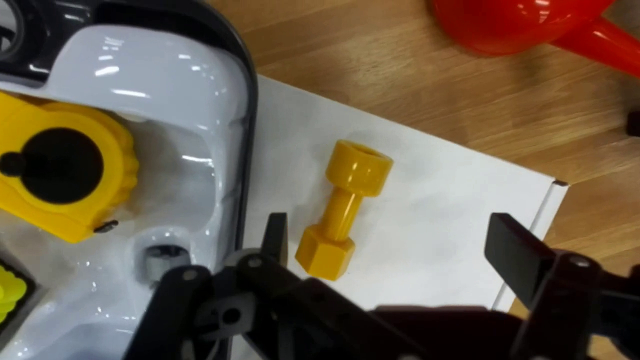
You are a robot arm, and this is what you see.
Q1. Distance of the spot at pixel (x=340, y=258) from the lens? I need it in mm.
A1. 182 millimeters.

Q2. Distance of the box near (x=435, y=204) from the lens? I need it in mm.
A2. 206 millimeters.

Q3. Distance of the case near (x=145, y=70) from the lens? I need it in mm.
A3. 131 millimeters.

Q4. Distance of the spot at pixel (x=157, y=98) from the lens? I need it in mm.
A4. 132 millimeters.

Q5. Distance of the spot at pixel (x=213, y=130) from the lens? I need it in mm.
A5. 137 millimeters.

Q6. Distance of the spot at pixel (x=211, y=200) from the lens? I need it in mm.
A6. 158 millimeters.

